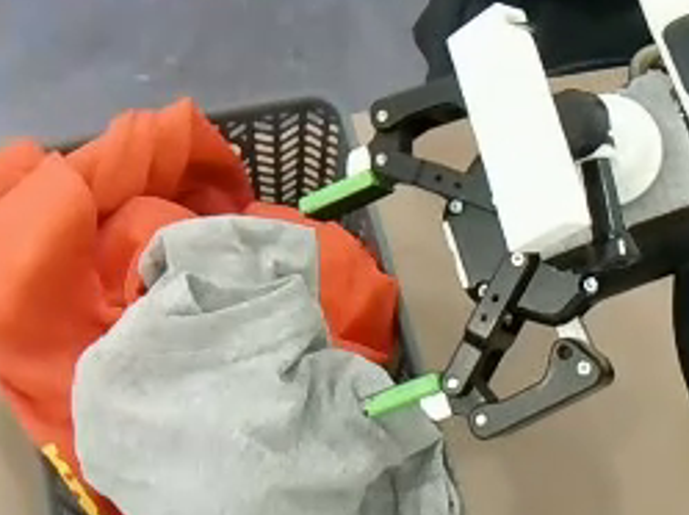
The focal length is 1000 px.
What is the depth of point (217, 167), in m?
0.620
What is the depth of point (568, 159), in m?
0.303
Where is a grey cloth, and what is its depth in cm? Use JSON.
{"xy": [222, 433], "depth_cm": 44.2}
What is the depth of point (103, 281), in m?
0.540
